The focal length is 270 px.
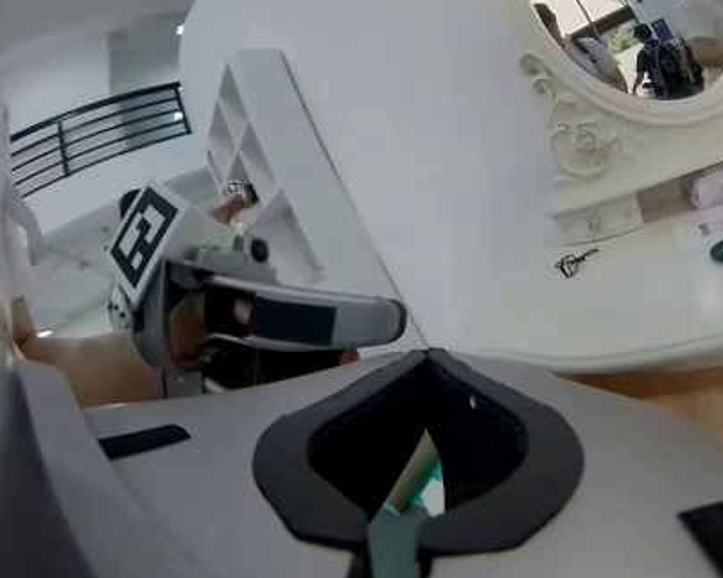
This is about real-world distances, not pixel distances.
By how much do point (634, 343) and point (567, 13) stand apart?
0.647m

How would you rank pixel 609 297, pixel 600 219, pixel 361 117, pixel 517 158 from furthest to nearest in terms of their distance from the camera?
1. pixel 361 117
2. pixel 517 158
3. pixel 600 219
4. pixel 609 297

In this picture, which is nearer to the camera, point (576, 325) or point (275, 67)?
point (576, 325)

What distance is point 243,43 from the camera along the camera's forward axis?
1125 mm

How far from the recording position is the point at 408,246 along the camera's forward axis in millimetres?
982

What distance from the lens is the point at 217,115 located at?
3.884 ft

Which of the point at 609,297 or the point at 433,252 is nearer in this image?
the point at 609,297

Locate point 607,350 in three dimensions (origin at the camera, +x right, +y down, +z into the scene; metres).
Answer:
(0.257, 0.085, 0.227)

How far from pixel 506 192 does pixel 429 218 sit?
0.284 meters

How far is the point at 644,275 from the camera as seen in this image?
250 millimetres

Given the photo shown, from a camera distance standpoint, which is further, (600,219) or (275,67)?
(275,67)

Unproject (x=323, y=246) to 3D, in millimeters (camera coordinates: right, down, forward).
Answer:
(-146, -157, 1044)

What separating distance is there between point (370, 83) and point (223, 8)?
1488mm

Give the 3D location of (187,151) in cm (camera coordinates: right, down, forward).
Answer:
(-187.9, -128.9, 244.1)

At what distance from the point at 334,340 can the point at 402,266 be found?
946 mm

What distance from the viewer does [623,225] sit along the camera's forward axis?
13.19 inches

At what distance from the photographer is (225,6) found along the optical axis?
1.087 m

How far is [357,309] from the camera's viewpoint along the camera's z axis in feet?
0.446

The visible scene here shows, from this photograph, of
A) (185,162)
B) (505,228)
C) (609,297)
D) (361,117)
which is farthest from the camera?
(185,162)

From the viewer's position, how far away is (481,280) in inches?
32.08

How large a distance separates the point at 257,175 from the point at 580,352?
1308mm

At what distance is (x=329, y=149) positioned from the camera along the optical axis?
1.034 m

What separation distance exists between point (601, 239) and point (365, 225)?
2.863 ft
